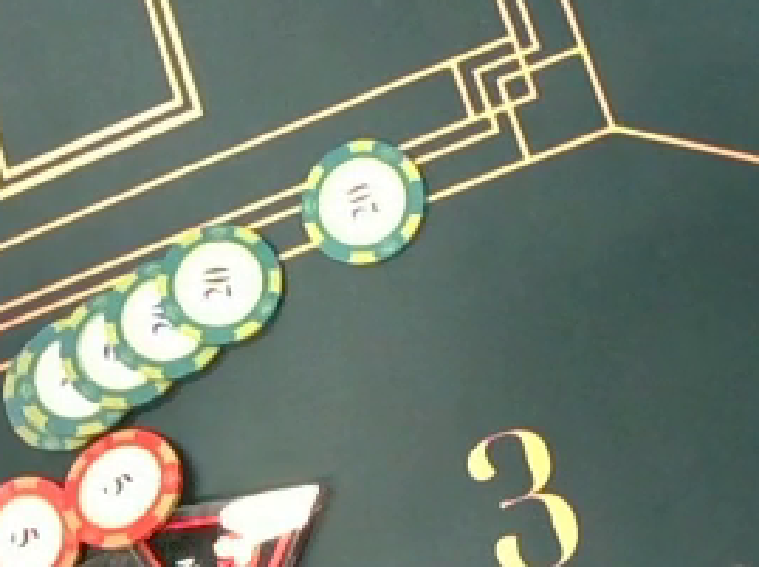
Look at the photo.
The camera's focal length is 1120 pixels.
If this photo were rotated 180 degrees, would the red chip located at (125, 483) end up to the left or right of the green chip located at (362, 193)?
right

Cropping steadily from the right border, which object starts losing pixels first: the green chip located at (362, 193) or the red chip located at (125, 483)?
the green chip

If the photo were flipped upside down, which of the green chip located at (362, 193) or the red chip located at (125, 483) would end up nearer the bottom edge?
the green chip

